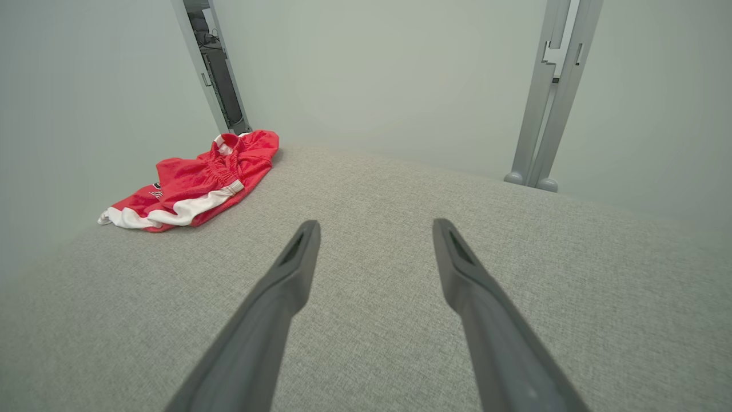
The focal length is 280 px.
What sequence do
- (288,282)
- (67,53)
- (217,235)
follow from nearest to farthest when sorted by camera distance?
(288,282) < (217,235) < (67,53)

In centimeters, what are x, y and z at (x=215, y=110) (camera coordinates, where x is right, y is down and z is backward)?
(-45.1, -28.7, -85.0)

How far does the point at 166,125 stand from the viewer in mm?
757

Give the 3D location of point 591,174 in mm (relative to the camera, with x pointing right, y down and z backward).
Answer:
(452, -61, -553)

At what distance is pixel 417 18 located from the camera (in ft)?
1.955

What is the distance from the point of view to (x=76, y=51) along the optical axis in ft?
1.868

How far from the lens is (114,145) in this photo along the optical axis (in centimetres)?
67.8

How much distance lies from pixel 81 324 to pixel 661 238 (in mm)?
545

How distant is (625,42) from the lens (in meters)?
0.432

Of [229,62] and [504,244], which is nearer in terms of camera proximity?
[504,244]

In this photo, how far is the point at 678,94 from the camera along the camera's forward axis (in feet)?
1.389

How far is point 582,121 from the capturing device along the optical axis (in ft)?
1.706

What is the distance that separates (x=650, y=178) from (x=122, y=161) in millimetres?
1161

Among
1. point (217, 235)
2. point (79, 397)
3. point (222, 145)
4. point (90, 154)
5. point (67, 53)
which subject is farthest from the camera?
point (90, 154)

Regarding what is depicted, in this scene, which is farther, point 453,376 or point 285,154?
point 285,154

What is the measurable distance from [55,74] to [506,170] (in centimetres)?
100.0

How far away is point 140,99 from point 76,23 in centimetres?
18.7

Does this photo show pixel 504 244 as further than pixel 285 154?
No

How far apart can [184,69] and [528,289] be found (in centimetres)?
91.9

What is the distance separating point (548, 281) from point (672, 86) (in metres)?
0.472

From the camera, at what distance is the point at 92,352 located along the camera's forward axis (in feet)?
0.722

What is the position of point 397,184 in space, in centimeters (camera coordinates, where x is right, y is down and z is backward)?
(4.3, -2.7, -37.1)

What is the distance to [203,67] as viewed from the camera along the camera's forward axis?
2.576ft
